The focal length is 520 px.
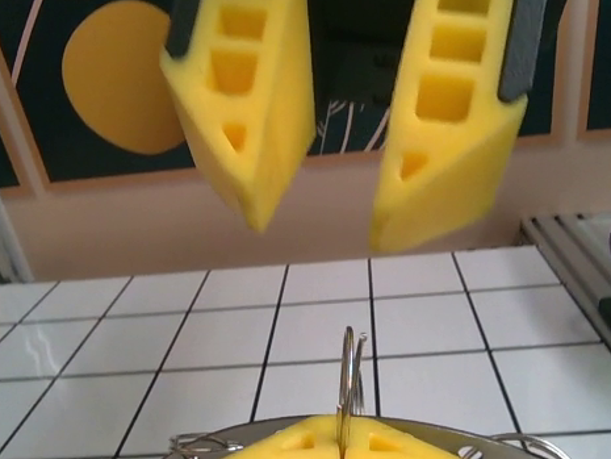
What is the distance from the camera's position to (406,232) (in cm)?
10.5

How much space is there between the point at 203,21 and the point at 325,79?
0.058m

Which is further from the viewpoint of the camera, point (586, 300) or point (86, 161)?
point (86, 161)

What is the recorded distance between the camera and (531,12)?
0.104 meters

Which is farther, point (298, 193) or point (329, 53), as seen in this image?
point (298, 193)

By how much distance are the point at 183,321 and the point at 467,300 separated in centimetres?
29.8

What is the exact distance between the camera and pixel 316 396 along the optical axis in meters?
0.421

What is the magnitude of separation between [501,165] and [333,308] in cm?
44.3

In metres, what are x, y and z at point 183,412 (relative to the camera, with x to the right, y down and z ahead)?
(-0.100, 0.150, 0.426)

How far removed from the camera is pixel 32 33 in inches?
25.48

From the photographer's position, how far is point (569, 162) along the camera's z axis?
644 mm

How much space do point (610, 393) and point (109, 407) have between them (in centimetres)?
40.7

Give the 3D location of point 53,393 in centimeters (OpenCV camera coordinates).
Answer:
(-22.7, 14.8, 47.2)

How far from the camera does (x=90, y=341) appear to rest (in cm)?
54.4

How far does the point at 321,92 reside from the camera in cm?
16.0

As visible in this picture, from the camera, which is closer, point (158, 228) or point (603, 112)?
point (603, 112)

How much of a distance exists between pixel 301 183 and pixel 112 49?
10.97 inches

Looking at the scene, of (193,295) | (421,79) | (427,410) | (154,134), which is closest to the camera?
(421,79)

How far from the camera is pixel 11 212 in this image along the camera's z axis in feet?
2.445

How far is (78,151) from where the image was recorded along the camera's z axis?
70.1 cm

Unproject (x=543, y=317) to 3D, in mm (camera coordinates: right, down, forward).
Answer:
(226, 83, 476)

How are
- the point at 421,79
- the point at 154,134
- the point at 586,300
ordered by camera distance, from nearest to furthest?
1. the point at 421,79
2. the point at 586,300
3. the point at 154,134
